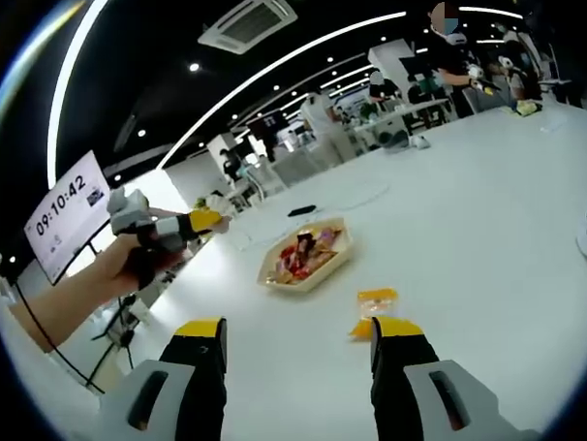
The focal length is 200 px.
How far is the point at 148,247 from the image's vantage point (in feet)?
0.774

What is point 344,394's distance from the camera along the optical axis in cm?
14.4

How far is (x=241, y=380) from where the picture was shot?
0.214 meters

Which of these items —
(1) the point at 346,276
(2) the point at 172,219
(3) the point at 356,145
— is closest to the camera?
(2) the point at 172,219

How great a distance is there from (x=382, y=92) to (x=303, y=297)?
13.010 ft

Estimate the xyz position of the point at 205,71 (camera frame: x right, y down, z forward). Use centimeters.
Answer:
(-149.2, -251.3, 254.5)

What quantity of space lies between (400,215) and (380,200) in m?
0.109

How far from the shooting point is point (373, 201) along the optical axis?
48.7 cm

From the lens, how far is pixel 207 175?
5.607 meters

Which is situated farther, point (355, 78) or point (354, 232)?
point (355, 78)

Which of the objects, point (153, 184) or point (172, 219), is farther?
point (153, 184)

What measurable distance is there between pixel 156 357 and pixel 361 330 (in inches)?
19.29

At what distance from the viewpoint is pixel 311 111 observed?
2140 millimetres

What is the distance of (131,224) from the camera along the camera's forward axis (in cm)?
22.8

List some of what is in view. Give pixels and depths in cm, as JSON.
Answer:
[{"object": "yellow snack packet", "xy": [376, 299], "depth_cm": 22.2}]

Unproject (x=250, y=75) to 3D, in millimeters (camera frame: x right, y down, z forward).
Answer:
(-901, -2974, 3368)

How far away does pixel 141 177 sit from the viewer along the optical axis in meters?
4.201

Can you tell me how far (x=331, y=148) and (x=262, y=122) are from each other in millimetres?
1189
